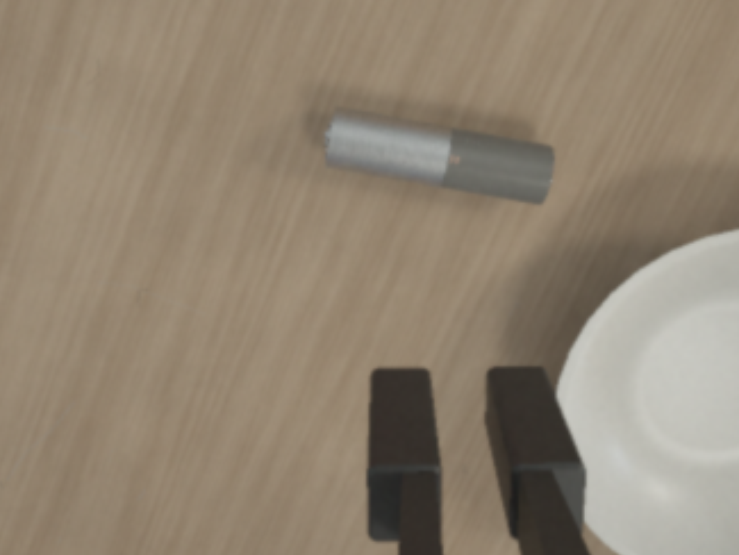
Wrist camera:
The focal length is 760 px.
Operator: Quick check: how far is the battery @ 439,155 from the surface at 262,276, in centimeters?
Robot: 7.2cm
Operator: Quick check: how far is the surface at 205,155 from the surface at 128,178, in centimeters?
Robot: 2.5cm
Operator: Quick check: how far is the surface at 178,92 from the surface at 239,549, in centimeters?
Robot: 15.9cm
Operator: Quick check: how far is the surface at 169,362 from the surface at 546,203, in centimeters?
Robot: 13.2cm
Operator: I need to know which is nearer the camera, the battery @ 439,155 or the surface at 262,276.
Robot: The battery @ 439,155
